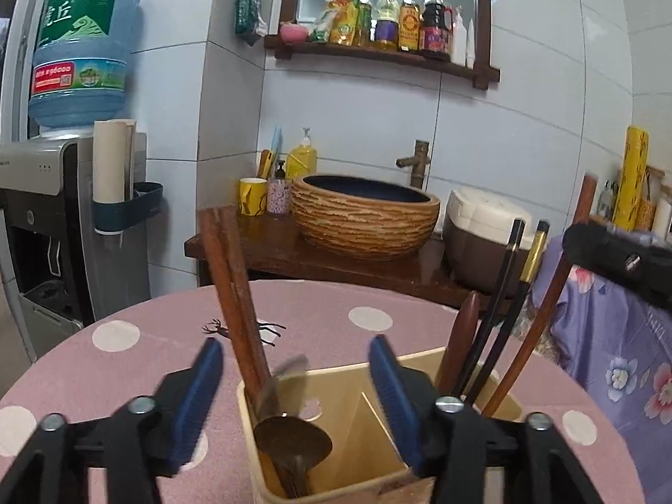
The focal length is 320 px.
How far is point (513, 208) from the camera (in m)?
0.563
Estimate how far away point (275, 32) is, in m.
0.896
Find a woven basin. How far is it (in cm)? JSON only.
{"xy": [349, 216], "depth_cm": 65.5}
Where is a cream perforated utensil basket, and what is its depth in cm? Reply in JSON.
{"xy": [367, 499], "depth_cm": 10.6}
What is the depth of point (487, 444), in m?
0.061
